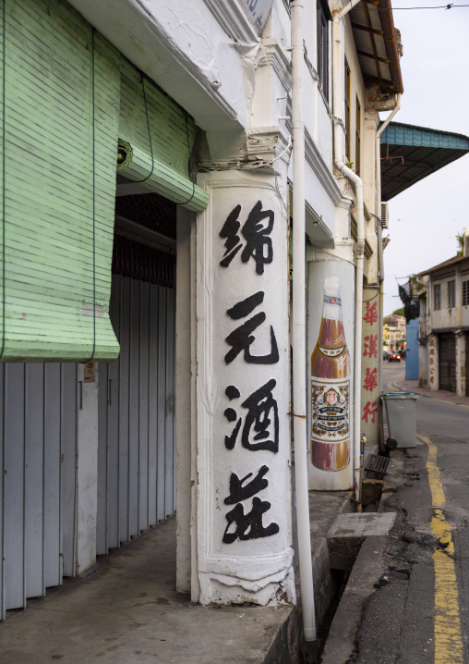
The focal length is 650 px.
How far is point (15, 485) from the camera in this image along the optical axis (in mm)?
4293

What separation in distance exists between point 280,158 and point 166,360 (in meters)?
2.95

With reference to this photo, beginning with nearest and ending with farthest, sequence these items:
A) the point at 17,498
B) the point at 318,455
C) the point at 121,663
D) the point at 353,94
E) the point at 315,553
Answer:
the point at 121,663 → the point at 17,498 → the point at 315,553 → the point at 318,455 → the point at 353,94

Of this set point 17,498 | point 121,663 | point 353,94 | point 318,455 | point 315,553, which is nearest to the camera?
point 121,663

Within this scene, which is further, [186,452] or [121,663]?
[186,452]

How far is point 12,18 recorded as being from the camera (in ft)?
8.16

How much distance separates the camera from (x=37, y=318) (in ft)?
8.54

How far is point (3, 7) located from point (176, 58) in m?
1.15

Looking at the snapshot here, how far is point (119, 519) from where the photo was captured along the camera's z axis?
5.85 meters

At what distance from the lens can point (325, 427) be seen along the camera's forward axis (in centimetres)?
865

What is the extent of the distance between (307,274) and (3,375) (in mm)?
5367

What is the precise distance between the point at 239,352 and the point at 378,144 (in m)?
10.8

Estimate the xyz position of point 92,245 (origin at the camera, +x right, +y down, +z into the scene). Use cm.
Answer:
(-68, -41, 309)

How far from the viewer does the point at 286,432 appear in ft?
14.8

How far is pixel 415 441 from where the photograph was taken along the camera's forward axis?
41.8ft

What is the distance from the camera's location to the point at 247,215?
14.3 feet

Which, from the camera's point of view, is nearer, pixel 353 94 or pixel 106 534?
pixel 106 534

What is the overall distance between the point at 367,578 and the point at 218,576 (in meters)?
1.78

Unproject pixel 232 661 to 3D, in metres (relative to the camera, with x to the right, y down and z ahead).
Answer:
(-0.01, 1.73, 3.40)

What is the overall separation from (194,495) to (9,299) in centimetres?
234

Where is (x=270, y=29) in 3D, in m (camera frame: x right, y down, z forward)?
(0.25, -2.13, 4.55)

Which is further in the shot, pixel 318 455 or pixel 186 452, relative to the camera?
pixel 318 455

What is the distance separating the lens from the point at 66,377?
4883 mm
